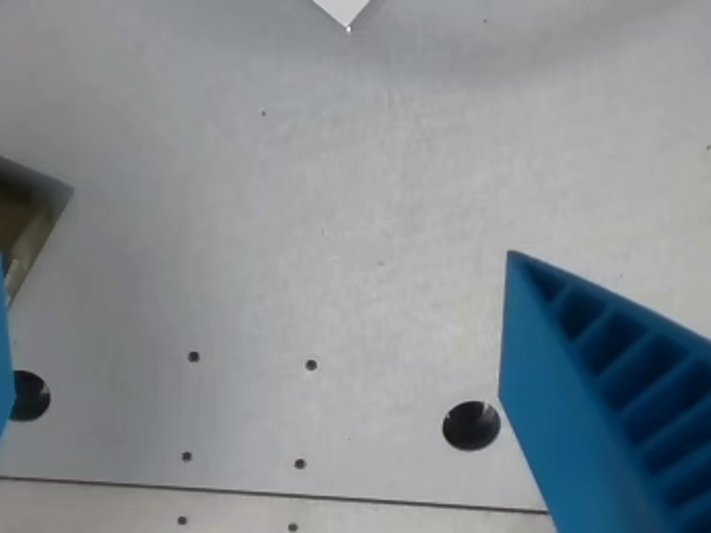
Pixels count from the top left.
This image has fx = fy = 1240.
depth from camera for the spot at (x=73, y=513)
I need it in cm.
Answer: Approximately 39.6cm
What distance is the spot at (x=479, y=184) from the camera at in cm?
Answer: Approximately 36.0cm
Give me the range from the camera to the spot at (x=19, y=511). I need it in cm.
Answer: Approximately 39.4cm
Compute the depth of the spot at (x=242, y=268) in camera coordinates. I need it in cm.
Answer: Approximately 36.5cm
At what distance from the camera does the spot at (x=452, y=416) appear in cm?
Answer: Approximately 39.5cm
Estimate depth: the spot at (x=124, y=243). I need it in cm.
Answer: Approximately 35.9cm
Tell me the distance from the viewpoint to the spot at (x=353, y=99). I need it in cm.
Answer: Approximately 34.6cm
